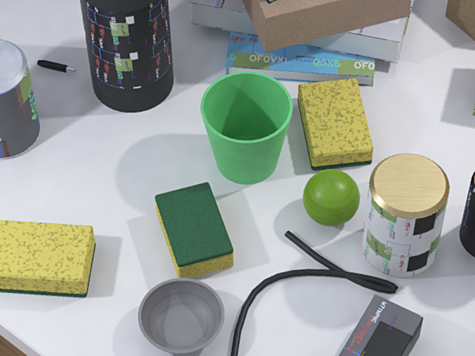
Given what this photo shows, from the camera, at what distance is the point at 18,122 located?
1358 millimetres

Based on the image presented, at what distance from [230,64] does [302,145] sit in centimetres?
12.5

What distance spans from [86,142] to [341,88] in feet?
0.895

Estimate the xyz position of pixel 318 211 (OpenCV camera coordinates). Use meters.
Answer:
(0.078, 0.033, 1.309)

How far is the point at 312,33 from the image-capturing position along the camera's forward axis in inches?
55.60

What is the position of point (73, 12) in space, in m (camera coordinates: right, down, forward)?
(-0.185, -0.187, 1.518)

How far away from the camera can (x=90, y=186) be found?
1.375 metres

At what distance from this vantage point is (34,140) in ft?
4.597

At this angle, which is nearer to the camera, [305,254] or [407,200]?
[407,200]

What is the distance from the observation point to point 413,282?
130.4 cm

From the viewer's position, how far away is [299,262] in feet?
4.327

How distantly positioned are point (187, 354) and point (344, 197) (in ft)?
0.703

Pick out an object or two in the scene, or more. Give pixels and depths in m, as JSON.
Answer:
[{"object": "ball", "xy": [331, 197], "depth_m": 1.301}, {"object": "sponge", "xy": [335, 124], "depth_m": 1.386}]

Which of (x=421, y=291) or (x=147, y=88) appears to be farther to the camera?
(x=147, y=88)

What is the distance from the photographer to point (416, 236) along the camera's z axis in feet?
4.088

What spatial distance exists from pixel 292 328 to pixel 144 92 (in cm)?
30.7

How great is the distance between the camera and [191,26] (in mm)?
1504

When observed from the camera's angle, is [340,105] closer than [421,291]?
No
